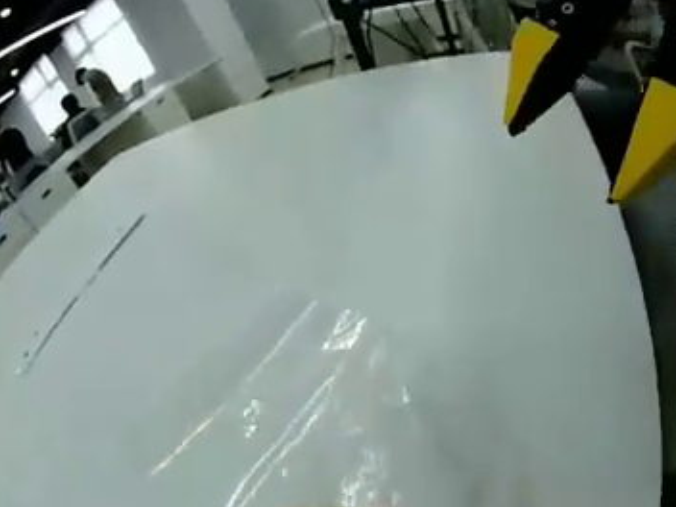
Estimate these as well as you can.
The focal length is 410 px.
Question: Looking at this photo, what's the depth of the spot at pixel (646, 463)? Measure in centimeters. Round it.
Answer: 14cm, roughly.

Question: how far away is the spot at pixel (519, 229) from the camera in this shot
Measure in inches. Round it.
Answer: The spot at pixel (519, 229) sits about 13in away.

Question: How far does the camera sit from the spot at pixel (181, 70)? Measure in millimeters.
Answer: About 4035mm.

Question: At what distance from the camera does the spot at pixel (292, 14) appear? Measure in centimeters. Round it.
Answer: That's 418cm.

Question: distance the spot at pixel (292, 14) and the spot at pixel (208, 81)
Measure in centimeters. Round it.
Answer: roughly 128cm

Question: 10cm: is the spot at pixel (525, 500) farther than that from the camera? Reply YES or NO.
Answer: YES.

